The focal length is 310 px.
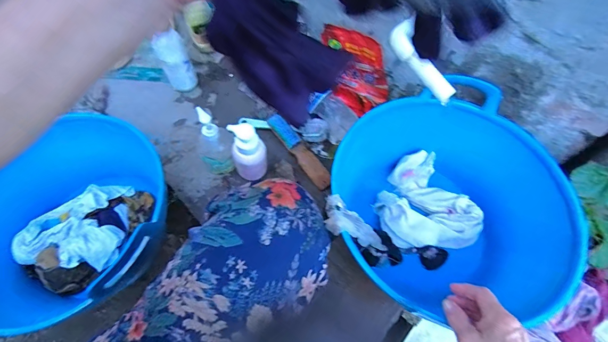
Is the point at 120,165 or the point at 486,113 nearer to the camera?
the point at 486,113

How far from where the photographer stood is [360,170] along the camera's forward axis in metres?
0.64

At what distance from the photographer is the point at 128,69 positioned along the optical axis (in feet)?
2.67

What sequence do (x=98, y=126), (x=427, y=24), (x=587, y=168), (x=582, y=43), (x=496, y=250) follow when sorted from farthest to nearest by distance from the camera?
(x=98, y=126), (x=496, y=250), (x=587, y=168), (x=582, y=43), (x=427, y=24)

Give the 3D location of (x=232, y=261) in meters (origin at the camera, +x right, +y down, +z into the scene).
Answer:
(-0.059, 0.075, 0.258)

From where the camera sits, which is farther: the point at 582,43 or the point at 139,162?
the point at 139,162

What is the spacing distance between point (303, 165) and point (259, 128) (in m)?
0.13

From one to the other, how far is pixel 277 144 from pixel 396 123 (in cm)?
27.5

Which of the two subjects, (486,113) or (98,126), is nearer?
(486,113)

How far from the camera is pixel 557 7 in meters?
0.45

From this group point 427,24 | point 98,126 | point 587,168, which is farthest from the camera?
point 98,126

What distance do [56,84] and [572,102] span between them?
66.7 cm

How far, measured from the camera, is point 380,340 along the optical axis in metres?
0.58

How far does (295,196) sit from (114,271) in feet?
1.29

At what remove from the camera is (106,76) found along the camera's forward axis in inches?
30.99

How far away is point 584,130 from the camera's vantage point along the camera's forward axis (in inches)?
20.25

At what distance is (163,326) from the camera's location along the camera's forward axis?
0.890ft

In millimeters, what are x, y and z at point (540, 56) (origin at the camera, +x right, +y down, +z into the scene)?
(379, -184, 497)

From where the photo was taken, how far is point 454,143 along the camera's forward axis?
2.079 feet

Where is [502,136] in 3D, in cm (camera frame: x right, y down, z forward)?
(36.9, -6.5, 57.9)

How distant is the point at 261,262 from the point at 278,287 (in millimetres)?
28

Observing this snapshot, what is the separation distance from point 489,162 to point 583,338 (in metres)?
0.34

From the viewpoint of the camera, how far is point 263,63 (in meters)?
0.23
